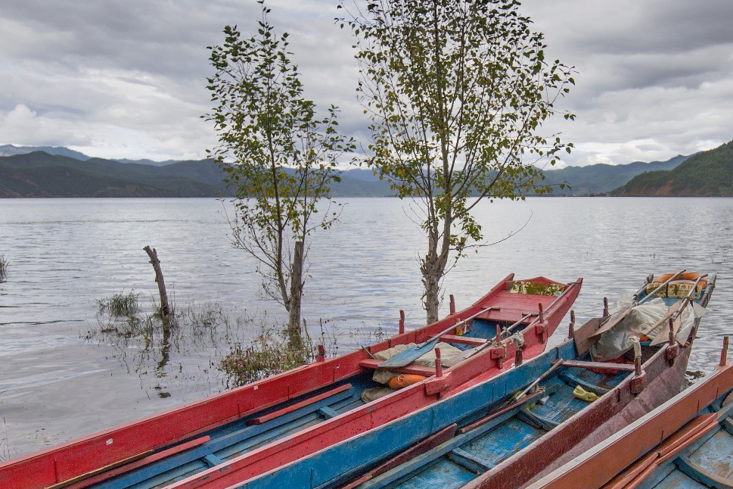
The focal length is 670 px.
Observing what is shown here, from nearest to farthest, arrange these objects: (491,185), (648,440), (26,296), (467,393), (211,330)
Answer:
(648,440) < (467,393) < (491,185) < (211,330) < (26,296)

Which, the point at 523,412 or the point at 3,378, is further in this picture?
the point at 3,378

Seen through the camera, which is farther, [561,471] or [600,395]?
[600,395]

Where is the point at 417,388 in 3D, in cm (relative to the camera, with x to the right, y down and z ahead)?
(56, 151, 678)

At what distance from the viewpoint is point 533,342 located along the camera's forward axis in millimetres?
9274

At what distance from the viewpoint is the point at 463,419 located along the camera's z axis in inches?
270

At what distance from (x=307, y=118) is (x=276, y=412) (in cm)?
627

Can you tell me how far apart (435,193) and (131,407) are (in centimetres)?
625

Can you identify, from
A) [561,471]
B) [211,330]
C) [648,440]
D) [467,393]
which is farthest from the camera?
[211,330]

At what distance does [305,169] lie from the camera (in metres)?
12.5

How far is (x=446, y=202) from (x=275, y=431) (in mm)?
6195

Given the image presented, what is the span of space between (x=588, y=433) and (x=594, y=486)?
188cm

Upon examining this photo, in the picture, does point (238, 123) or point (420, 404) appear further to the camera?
point (238, 123)

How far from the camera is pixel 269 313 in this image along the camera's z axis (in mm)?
20170

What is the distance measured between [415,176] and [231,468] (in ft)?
26.2

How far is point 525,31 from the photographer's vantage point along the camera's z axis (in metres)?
11.6

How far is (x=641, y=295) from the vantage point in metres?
11.2

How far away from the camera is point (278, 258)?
42.4 feet

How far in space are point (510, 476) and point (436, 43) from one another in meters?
8.77

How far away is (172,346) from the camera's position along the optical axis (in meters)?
15.5

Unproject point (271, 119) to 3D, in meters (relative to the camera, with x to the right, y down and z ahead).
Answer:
(-1.48, -2.02, 12.04)

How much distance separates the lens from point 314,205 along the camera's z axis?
1275 centimetres

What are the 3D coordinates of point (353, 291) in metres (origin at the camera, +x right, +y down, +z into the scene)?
(-0.31, 1.80, 24.84)
